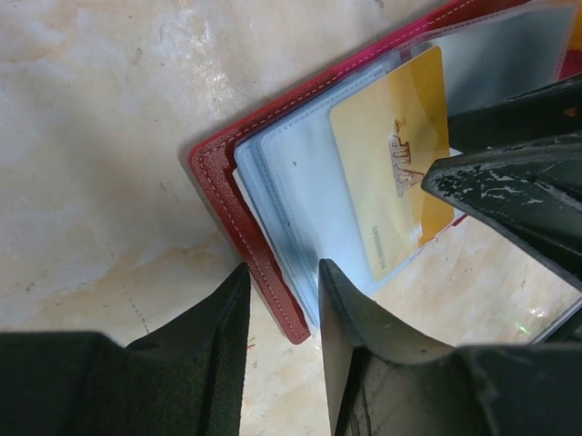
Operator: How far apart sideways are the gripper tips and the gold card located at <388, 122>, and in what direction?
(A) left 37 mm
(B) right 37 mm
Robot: (B)
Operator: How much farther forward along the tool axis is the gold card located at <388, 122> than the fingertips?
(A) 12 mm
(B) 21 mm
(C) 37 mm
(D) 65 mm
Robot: (C)
